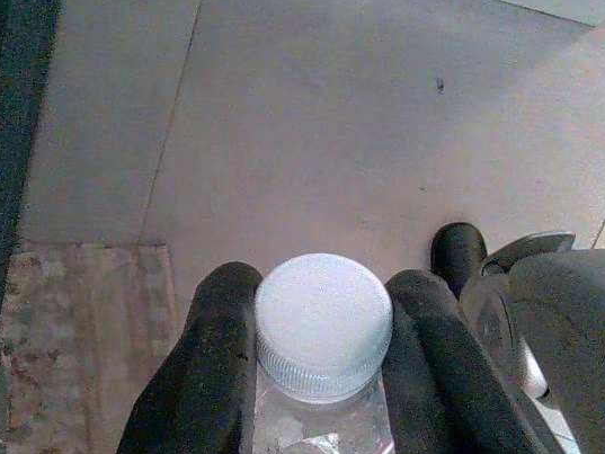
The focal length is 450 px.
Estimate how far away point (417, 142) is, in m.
0.590
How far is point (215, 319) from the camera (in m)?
0.076
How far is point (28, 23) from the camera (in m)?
0.590
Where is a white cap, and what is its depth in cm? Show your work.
Location: (323, 309)
Opposite edges: (323, 254), (323, 401)
Apparent size = 401 − 254 = 147 px
True size ≈ 2.9 cm
Depth = focal length × true size ÷ apparent size = 450 × 2.9 ÷ 147 = 8.9 cm
